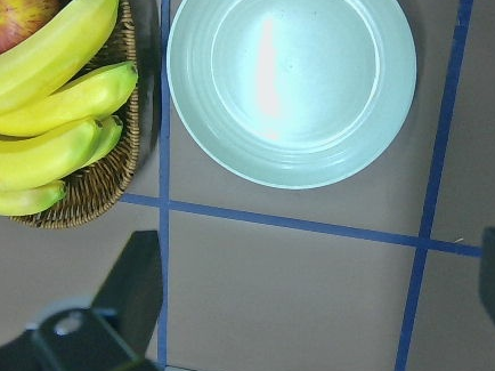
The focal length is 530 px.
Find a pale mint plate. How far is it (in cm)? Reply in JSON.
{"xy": [291, 66], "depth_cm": 43.2}
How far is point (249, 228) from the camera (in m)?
0.49
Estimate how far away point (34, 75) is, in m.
0.39
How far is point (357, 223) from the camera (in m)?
0.47
